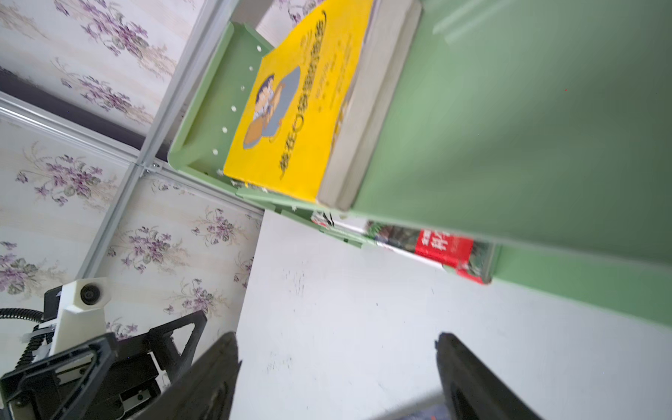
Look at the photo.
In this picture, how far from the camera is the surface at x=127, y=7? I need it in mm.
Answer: 393 mm.
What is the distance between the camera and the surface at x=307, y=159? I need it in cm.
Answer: The surface at x=307, y=159 sits about 15.6 cm away.
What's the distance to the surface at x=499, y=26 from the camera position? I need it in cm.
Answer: Estimated at 12.2 cm.
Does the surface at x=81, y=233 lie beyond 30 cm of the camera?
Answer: Yes.
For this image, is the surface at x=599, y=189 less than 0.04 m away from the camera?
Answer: No.
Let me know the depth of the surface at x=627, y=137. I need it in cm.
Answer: 7.9 cm.
